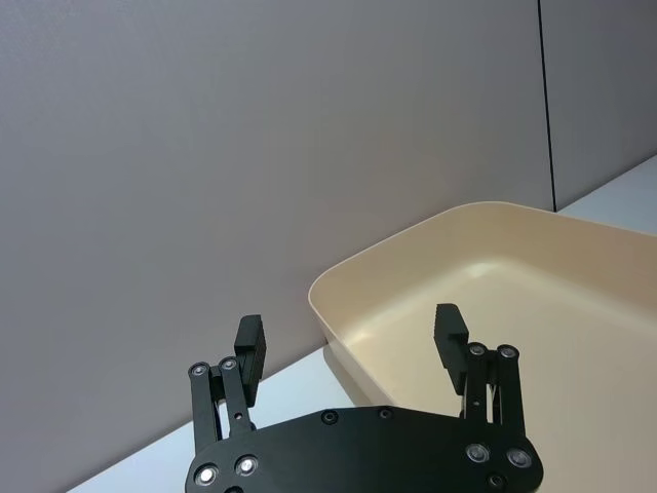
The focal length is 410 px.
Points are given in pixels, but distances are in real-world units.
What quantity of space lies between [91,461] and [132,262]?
18.5 centimetres

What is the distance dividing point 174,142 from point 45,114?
85 millimetres

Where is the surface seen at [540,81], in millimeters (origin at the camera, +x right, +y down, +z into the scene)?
(252, -190, 481)

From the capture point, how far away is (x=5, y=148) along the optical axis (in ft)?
0.889

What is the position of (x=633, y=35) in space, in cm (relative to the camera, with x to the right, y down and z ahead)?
(40.3, -27.2, 53.2)

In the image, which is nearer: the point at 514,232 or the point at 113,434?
the point at 113,434

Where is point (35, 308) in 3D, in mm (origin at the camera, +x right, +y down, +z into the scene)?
(-223, 52, 303)

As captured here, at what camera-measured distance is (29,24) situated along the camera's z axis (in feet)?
0.854

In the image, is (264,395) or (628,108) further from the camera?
(628,108)

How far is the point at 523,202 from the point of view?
0.524m

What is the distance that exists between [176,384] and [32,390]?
10.9cm

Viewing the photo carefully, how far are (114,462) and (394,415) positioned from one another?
35.3 centimetres

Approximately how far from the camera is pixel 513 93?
46.7cm

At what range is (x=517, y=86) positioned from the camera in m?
0.466

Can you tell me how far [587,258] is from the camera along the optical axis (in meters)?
0.369

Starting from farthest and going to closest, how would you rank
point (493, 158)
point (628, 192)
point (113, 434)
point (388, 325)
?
point (628, 192)
point (493, 158)
point (388, 325)
point (113, 434)

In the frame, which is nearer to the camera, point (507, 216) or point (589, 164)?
point (507, 216)

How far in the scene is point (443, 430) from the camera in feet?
0.385

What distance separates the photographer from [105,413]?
0.349m

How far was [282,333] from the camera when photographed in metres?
0.411

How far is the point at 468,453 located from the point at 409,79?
0.364 m

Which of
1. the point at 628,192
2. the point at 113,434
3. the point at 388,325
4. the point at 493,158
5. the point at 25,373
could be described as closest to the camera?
the point at 25,373

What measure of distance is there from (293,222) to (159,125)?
0.141m
